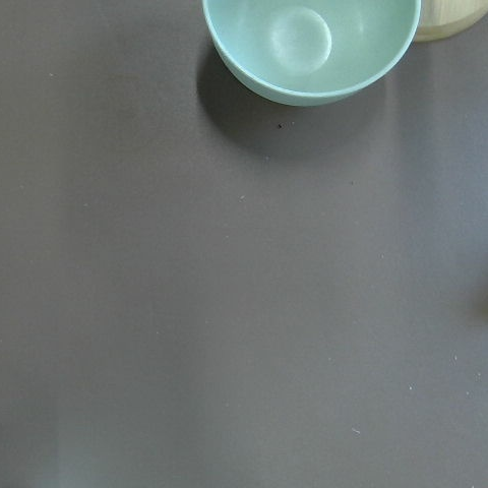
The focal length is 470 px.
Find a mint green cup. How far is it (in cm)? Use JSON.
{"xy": [303, 53], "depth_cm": 33.4}
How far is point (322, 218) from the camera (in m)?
0.329
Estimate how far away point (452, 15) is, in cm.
33.6
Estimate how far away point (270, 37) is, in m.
0.334
